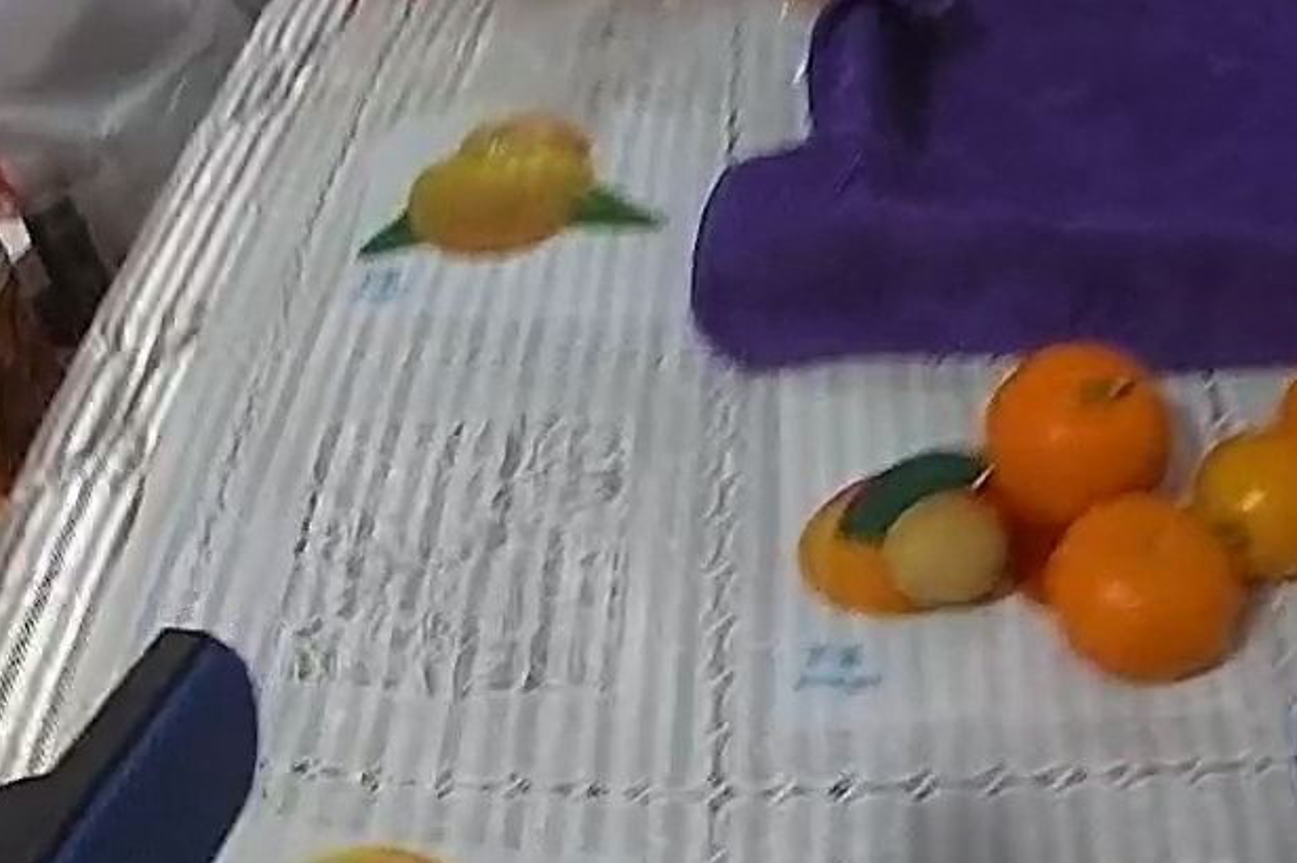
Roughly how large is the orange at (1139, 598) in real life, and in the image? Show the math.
Actual span ≈ 3.6 cm
Edges: (1082, 656), (1207, 531)
Span in the image = √((1207 - 1082)² + (656 - 531)²) = 177 px
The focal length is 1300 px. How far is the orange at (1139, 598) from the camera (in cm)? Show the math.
Distance from the camera = focal length · actual span / span in the image = 1300 · 3.6 / 177 = 26.4 cm
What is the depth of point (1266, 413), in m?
0.309
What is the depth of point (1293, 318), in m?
0.311
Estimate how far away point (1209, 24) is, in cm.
44.0
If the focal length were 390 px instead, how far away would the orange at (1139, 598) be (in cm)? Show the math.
Distance from the camera = focal length · actual span / span in the image = 390 · 3.6 / 177 = 7.9 cm
